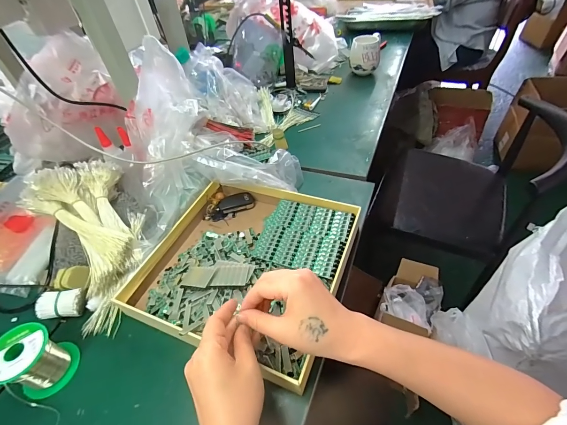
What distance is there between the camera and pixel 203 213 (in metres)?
0.552

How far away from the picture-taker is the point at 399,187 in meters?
1.044

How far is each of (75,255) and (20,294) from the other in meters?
0.101

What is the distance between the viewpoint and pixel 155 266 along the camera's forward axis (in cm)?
47.4

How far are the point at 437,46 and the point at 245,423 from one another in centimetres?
177.7

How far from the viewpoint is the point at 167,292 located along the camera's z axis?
1.468ft

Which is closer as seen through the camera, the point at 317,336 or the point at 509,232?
the point at 317,336

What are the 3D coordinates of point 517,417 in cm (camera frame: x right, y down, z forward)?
(20.1, 17.7, 25.5)

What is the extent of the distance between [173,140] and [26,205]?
24.9cm

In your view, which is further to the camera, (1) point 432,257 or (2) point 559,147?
(1) point 432,257

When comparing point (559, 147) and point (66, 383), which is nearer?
point (66, 383)

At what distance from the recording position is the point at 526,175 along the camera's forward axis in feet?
2.970

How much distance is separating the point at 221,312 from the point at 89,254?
0.897 ft

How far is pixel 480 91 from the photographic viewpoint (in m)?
1.529

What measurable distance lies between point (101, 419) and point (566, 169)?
98.0cm

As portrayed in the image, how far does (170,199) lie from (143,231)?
0.068m

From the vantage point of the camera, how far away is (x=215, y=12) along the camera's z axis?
1.355 metres

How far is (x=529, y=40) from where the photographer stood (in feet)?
6.831

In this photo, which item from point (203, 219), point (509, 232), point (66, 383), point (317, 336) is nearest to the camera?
point (317, 336)

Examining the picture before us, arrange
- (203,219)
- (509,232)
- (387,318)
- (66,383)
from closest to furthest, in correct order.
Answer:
(66,383) → (203,219) → (387,318) → (509,232)

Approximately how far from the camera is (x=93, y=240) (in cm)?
44.4

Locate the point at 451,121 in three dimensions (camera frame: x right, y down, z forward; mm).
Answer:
(908, -494, 1604)

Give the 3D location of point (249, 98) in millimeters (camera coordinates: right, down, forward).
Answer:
(-84, -287, 745)
